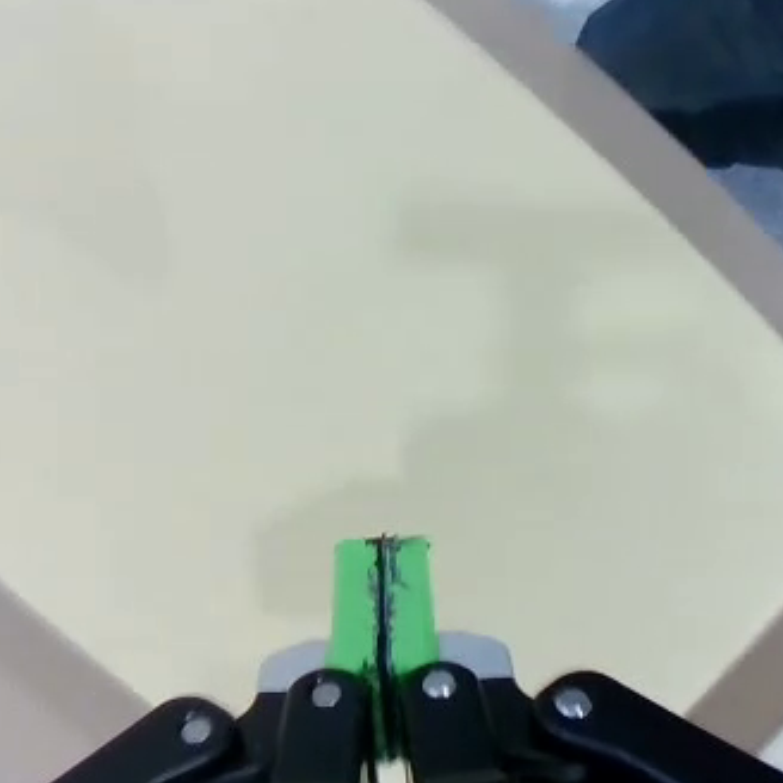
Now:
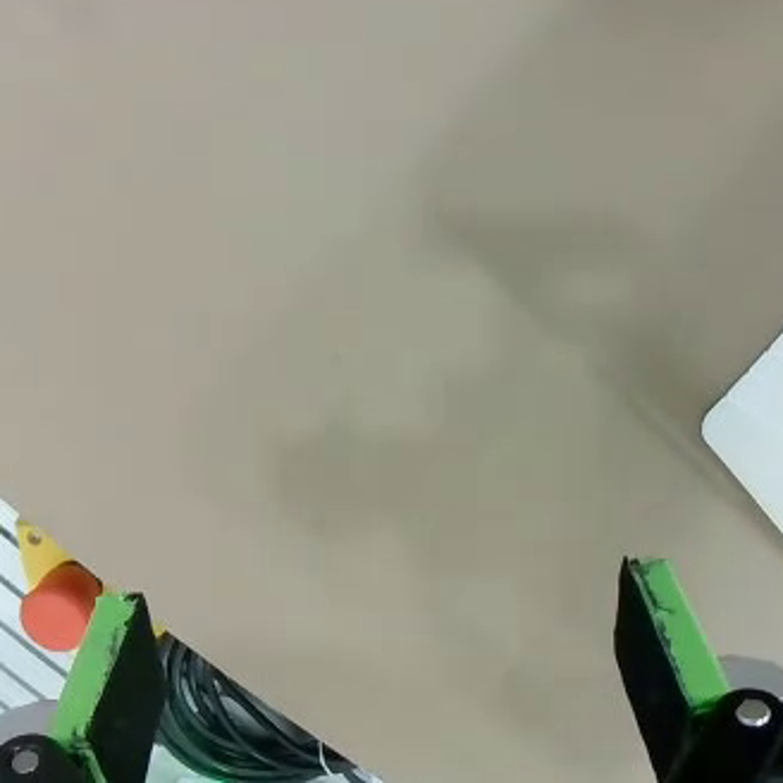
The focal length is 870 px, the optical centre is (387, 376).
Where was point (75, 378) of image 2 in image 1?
out of view
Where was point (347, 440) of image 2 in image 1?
out of view
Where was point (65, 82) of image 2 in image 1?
[21, 765]
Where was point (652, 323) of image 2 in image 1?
out of view
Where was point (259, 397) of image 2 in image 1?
out of view
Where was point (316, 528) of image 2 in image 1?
out of view
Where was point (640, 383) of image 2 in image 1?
out of view
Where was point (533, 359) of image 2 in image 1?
out of view
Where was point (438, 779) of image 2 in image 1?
out of view
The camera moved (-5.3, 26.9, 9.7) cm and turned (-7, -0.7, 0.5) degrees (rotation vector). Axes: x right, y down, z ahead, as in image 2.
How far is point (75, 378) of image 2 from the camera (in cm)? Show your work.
In image 1: out of view, so can't triangulate
Estimated depth ~ 34.3 cm
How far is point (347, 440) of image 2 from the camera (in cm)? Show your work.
In image 1: out of view, so can't triangulate
Estimated depth ~ 33.4 cm
